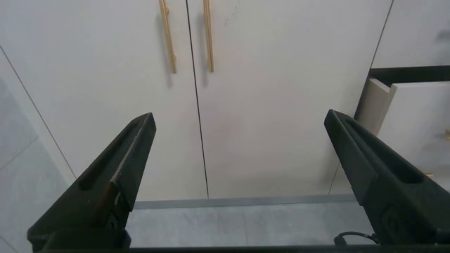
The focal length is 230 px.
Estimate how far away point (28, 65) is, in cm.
49.0
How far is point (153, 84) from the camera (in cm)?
52.1
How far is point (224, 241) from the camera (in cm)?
75.1
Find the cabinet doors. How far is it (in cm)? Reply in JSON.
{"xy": [282, 105], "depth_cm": 56.2}
